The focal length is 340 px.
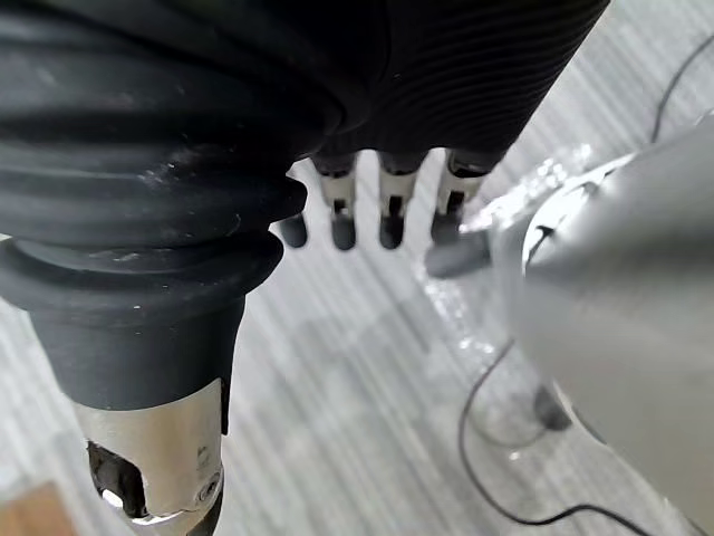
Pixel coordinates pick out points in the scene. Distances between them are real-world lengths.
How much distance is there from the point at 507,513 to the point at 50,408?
946 mm

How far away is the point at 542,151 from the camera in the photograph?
1.819ft

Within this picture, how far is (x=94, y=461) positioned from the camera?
0.257 feet

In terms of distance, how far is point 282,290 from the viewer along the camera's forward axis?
0.608 m

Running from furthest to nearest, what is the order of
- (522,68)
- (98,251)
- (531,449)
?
(531,449), (522,68), (98,251)

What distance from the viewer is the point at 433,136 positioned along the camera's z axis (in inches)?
3.59

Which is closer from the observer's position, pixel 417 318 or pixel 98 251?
pixel 98 251

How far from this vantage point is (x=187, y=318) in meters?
0.061

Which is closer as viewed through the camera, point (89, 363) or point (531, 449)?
point (89, 363)

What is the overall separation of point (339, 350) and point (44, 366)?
67.4 cm

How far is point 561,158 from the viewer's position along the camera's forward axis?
0.550m

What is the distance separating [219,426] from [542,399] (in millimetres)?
577

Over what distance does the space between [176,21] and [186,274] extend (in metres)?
0.034

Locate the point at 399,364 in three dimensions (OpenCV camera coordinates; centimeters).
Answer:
(9.0, 14.0, 57.4)

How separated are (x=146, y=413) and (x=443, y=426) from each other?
0.578 m

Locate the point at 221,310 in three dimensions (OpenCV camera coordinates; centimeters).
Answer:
(-2.5, 0.6, 6.8)

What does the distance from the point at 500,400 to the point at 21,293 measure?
60.6 cm

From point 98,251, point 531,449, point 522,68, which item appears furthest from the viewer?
point 531,449

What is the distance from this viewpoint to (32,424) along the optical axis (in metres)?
0.768

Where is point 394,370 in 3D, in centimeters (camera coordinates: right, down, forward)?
(8.0, 15.0, 57.7)

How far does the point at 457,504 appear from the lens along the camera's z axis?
56.8cm

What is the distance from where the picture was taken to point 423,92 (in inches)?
2.79
